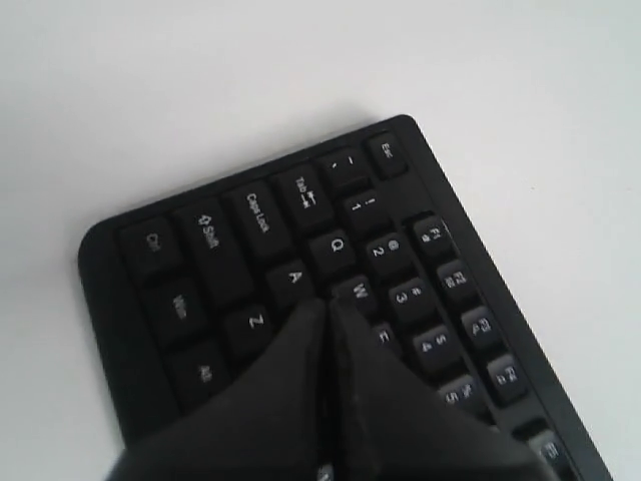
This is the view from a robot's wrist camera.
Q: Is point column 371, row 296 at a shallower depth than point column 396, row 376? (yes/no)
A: no
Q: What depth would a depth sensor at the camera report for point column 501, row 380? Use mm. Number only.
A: 174
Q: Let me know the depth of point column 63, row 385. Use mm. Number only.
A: 170
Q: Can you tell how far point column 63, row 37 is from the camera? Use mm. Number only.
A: 209
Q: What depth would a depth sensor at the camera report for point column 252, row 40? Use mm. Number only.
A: 226
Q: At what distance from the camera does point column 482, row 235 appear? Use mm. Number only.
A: 217
